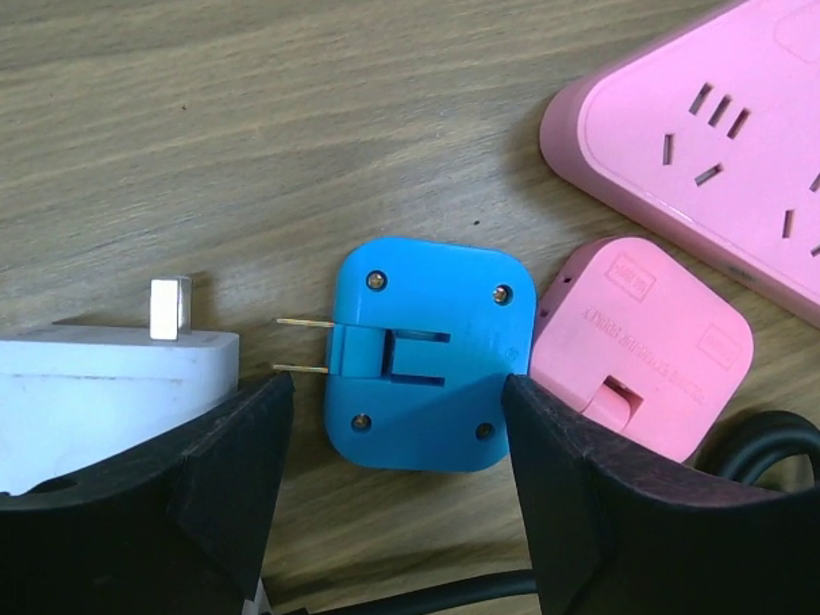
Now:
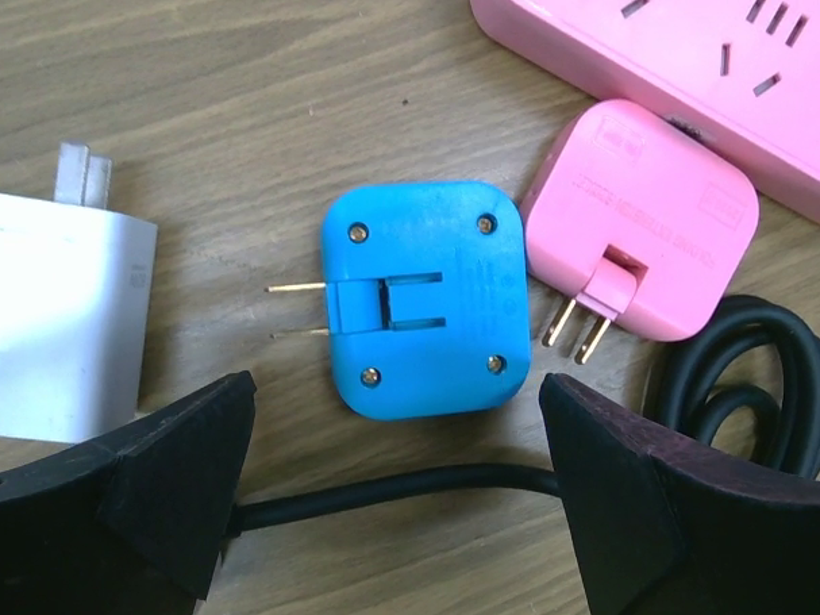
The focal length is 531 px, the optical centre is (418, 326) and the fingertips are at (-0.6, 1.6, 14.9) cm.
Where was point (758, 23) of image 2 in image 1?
out of view
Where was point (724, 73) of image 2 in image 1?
[785, 236]
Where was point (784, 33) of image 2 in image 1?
out of view
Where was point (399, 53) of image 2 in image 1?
[470, 176]
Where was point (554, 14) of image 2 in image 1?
[624, 177]
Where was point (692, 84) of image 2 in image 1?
[752, 243]
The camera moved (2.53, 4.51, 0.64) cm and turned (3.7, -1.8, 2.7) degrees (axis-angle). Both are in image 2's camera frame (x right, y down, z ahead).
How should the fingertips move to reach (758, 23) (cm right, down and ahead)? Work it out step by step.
Same point in image 1: out of view, so can't triangulate
Depth by eye: about 13.4 cm
Right of the camera: about 8.7 cm
Down from the camera: about -7.8 cm
Offset = (right, down, depth) - fingertips = (8.7, -7.8, 13.4) - (-0.6, 1.6, 14.9) = (9.3, -9.4, -1.5) cm
Between the fingers? no
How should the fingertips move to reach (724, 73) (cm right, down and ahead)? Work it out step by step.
Same point in image 1: (785, 236)
Lens distortion: small
Corrected for the turn = (785, 236) rotated by (-3.7, 1.8, -2.7) degrees = (802, 252)
Disparity in y = 252 - 73 = 179 px
Pixels from centre = 252 - 326 = -74 px
Depth = (focal length * move down - pixels from centre * move ahead) / disparity = (531 * 4.51 - (-74) * 0.64) / 179 = (2394.81 - (-47.36)) / 179 = 2442.17 / 179 = 13.6 cm
Right of the camera: about 8.0 cm
Down from the camera: about -6.6 cm
Offset = (right, down, depth) - fingertips = (8.0, -6.6, 13.6) - (-0.6, 1.6, 14.9) = (8.6, -8.2, -1.3) cm
Between the fingers? no
